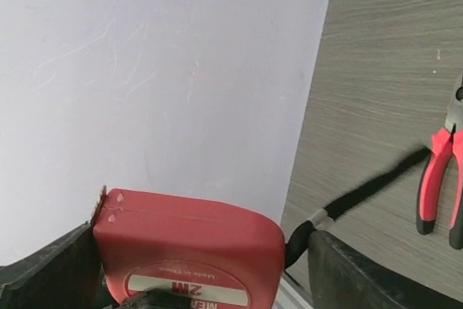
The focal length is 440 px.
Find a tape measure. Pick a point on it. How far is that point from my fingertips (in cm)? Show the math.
Where the fingertips would meet: pixel (203, 236), depth ≈ 14.9 cm
Tape measure: pixel (184, 245), depth ≈ 12.9 cm
Forward = object depth − fingertip depth = 12.9 − 14.9 = -2.0 cm
Right of the fingertips ≈ -0.5 cm
Down from the fingertips ≈ 0.0 cm
Distance = √(forward² + right² + down²) = √((-2.0)² + (-0.5)² + 0.0²) = 2.1 cm
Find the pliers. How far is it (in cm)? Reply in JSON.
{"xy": [457, 140], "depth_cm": 38.8}
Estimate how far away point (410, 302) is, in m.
0.083
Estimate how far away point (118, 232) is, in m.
0.130
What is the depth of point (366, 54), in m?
0.554
